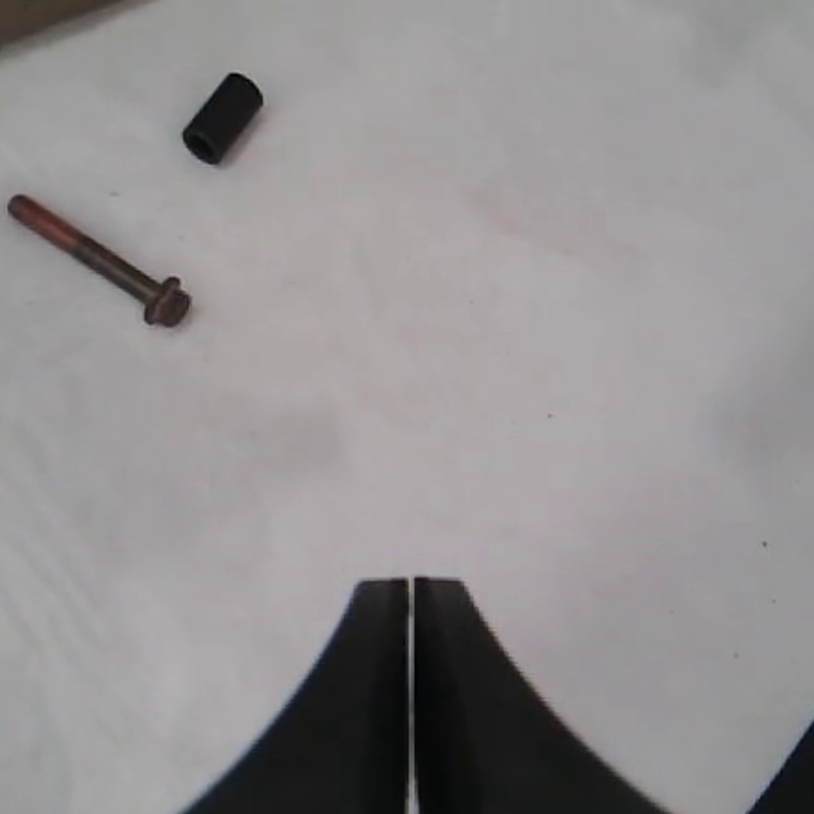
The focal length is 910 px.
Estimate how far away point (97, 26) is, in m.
0.39
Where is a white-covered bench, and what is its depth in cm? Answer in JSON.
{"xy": [604, 333], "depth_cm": 40.8}
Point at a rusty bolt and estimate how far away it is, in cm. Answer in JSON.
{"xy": [98, 259], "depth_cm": 34.5}
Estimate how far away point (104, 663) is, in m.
0.32
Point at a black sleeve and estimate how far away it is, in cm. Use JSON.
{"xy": [222, 119], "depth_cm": 37.0}
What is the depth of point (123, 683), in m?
0.32
